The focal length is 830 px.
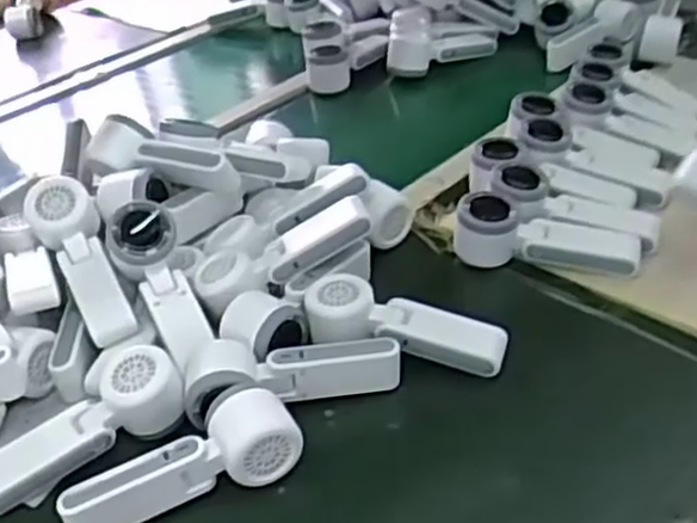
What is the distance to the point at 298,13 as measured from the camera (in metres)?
1.35

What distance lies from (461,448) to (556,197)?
300mm

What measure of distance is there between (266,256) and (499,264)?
0.22 metres

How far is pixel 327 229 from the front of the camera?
730mm

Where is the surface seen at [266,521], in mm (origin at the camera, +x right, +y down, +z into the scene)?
(-57, 180, 577)

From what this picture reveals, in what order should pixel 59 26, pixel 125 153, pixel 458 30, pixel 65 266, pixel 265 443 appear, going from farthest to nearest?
pixel 59 26
pixel 458 30
pixel 125 153
pixel 65 266
pixel 265 443

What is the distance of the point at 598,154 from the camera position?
0.88 metres

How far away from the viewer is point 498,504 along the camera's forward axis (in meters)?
0.57

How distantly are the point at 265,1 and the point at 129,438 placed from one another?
970 millimetres

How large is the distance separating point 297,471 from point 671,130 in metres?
0.58

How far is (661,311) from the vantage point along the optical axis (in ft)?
2.34

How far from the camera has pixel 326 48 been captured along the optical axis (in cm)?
115.3

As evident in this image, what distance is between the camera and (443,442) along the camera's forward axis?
62.7 centimetres

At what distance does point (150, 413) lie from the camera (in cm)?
62.9

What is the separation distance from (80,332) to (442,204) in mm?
388

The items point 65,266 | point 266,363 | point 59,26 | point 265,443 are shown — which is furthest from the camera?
point 59,26

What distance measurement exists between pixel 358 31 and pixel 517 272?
1.938 ft

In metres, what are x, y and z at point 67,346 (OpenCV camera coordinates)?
(-0.234, 0.071, 0.692)

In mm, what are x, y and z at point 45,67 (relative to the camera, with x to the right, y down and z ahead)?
(-569, -365, 1566)

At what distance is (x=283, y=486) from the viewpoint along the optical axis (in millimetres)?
598

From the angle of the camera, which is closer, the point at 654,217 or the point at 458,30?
the point at 654,217

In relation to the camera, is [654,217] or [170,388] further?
[654,217]
